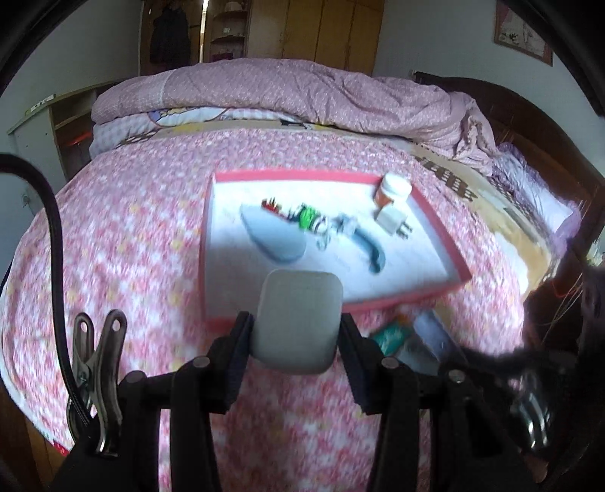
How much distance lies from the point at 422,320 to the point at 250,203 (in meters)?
0.212

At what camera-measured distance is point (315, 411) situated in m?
0.148

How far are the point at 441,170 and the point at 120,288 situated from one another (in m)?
0.805

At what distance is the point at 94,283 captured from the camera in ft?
0.514

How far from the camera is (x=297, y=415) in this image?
0.145 meters

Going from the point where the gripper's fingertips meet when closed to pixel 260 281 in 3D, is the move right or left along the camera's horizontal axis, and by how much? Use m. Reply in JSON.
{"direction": "left", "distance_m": 0.029}

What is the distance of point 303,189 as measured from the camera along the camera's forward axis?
0.921 ft

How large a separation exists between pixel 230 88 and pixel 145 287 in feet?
2.159

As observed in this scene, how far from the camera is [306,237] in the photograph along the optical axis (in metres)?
0.240

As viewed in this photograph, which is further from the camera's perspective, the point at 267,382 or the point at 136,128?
the point at 136,128

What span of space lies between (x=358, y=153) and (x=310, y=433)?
540mm

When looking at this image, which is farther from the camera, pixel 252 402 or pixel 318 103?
pixel 318 103

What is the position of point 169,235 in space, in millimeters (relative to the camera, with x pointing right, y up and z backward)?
(-129, 24, -219)

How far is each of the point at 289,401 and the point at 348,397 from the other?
47mm

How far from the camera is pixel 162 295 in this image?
0.599 feet

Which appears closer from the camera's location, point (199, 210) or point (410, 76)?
point (199, 210)

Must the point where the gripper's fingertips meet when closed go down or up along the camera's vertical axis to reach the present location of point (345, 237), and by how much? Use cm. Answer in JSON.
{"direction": "up", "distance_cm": 5.9}

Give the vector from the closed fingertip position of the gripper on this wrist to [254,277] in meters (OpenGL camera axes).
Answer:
(-0.034, 0.018, -0.074)

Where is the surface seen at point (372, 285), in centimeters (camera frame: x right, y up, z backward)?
(7.9, -2.6, -22.0)

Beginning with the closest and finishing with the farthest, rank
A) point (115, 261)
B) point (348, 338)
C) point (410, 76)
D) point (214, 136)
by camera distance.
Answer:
1. point (348, 338)
2. point (115, 261)
3. point (214, 136)
4. point (410, 76)

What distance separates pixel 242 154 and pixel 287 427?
15.91 inches

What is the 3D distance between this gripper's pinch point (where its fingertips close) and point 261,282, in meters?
0.078

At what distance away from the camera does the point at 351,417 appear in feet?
0.484

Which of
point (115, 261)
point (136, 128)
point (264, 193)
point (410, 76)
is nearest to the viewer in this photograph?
point (115, 261)

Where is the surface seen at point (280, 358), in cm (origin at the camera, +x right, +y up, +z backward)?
(-0.6, -4.5, -9.9)

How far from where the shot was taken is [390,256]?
0.807 feet

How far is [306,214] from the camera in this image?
23.5 cm
